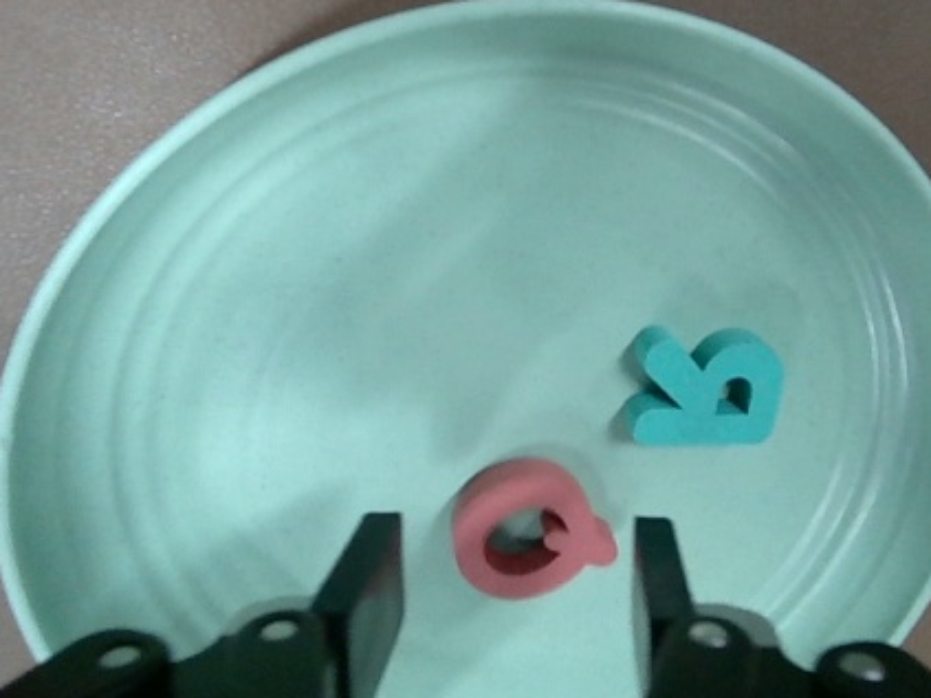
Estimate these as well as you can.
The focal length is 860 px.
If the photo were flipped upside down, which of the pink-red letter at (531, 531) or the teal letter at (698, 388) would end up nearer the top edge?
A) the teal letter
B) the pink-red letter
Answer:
B) the pink-red letter
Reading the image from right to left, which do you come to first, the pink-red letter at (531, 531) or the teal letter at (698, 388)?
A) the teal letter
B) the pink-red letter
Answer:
A) the teal letter
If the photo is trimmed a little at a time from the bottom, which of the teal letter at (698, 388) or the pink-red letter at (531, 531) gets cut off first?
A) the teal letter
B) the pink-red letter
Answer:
B) the pink-red letter
